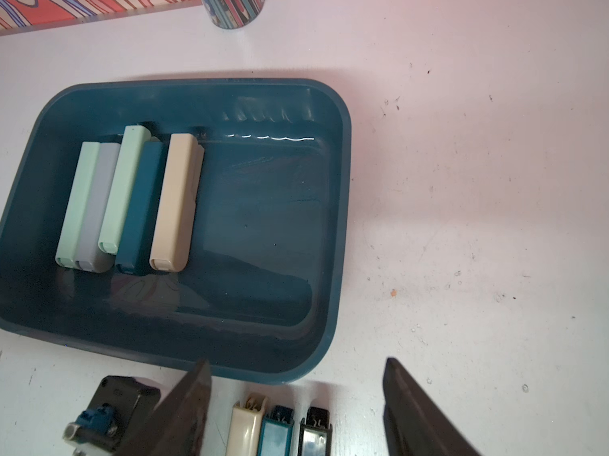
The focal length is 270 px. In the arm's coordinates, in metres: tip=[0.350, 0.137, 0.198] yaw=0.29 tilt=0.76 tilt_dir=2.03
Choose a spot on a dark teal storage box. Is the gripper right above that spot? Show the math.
Dark teal storage box: pixel (246, 311)
Spot straight below the gripper: (326, 337)
Offset right in the image ~ -0.089 m
Offset up in the image ~ 0.014 m
Image right, in the arm's axes = (cos(yaw), sin(yaw)) = (cos(0.29), sin(0.29)) = (0.958, 0.286)
Image up, in the arm's axes = (-sin(yaw), cos(yaw)) = (-0.286, 0.958)
Move = offset right * image right + offset up * image up = -0.089 * (0.958, 0.286) + 0.014 * (-0.286, 0.958) = (-0.089, -0.012) m
Target = tip + move = (0.350, 0.137) + (-0.089, -0.012) = (0.261, 0.125) m
Length of the move = sqrt((-0.089)**2 + (-0.012)**2) = 0.090 m
Lined up (within 0.02 m)? 0.090 >= 0.02, so no
